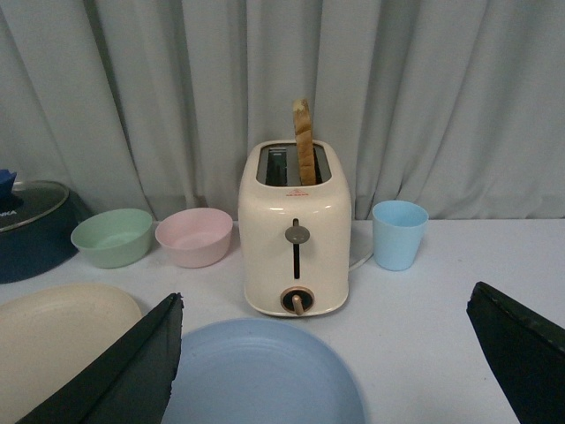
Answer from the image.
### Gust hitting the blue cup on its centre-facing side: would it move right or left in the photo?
right

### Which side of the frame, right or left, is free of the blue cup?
left

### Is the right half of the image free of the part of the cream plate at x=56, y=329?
yes

